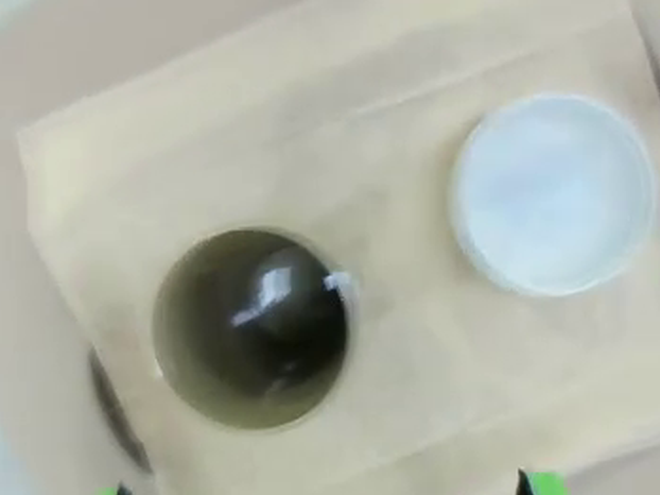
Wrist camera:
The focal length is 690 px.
Query: Which one is less deep in the scene, point 65,460 or point 159,335? Return JSON.
Result: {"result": "point 159,335"}
Query: Less than 0.2 m from the camera: is that where point 121,448 is? Return JSON.
Result: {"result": false}
Query: Point 589,297 — depth in metres? Return JSON.
Result: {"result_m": 0.422}
